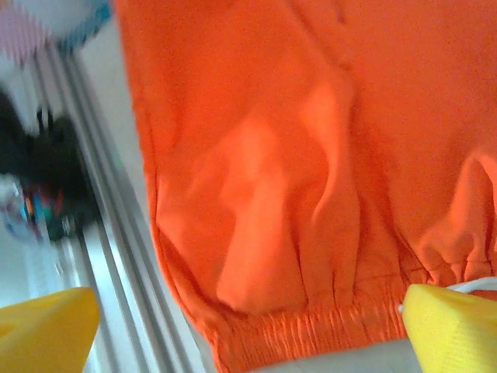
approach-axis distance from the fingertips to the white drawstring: 2.9 inches.
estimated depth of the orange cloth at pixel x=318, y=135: 10.2 inches.
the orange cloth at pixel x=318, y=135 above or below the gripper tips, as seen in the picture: Above.
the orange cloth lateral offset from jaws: 2.4 inches right.
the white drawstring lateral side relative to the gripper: Right.
